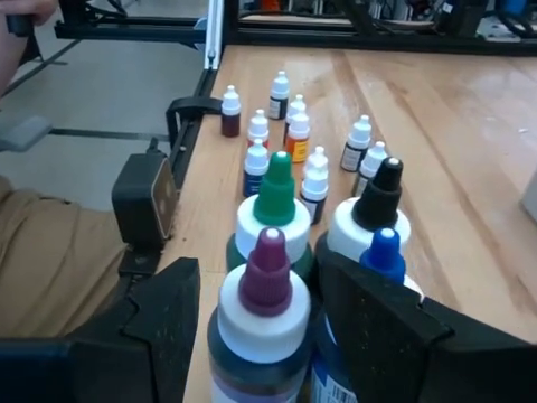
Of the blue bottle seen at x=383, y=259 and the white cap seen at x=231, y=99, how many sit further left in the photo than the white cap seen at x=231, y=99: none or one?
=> none
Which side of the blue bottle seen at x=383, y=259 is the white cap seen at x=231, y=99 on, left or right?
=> left
